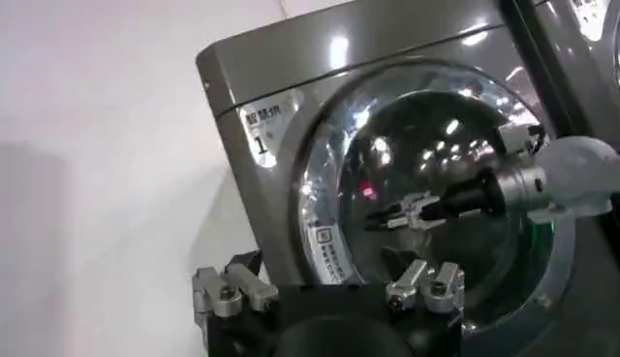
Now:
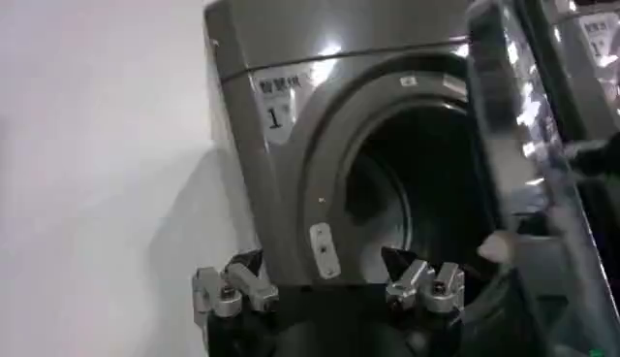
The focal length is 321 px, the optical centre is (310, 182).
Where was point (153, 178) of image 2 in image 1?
[187, 192]
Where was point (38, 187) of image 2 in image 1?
[97, 211]
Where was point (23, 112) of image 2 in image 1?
[78, 149]
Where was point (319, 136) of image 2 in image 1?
[302, 154]
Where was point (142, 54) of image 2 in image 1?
[166, 83]
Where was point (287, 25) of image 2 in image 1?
[265, 60]
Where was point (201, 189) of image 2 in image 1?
[229, 198]
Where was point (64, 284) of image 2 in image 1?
[126, 290]
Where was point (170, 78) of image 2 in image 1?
[192, 100]
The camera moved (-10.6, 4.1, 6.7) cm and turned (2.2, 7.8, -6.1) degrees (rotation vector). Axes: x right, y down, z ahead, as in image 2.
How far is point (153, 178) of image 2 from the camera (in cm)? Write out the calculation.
Same point in image 1: (187, 192)
Lens distortion: small
Without the rotation = (187, 192) rotated by (-2.2, -7.8, 6.1) degrees = (133, 189)
Parallax in x = 133 − 153 = -20 px
Pixels from centre = 133 − 310 = -177 px
Depth = (focal length × move right − pixels from centre × move ahead) ÷ parallax = (321 × (-10.6) − (-177) × 6.7) ÷ (-20) = (-3402.6 − (-1185.9)) ÷ (-20) = -2216.7 ÷ (-20) = 110.8 cm
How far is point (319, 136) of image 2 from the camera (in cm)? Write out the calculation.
Same point in image 1: (302, 154)
Lens distortion: small
Without the rotation = (302, 154) rotated by (-2.2, -7.8, 6.1) degrees = (260, 163)
Parallax in x = 260 − 319 = -59 px
Pixels from centre = 260 − 310 = -50 px
Depth = (focal length × move right − pixels from centre × move ahead) ÷ parallax = (321 × (-10.6) − (-50) × 6.7) ÷ (-59) = (-3402.6 − (-335)) ÷ (-59) = -3067.6 ÷ (-59) = 52.0 cm
